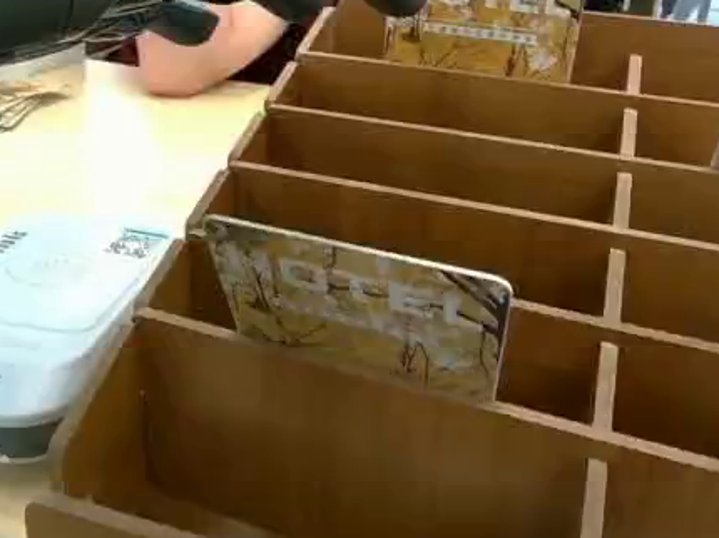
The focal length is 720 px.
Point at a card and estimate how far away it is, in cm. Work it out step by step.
Location: (392, 313)
Edges: (219, 279), (504, 342)
Size in the image = sqrt((504 - 219)^2 + (342 - 279)^2) = 292 px
Real size: about 5.9 cm
Distance from the camera = focal length * real size / size in the image = 720 * 5.9 / 292 = 14.5 cm
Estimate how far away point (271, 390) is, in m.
0.162
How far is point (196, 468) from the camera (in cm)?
18.0
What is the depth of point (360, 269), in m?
0.133
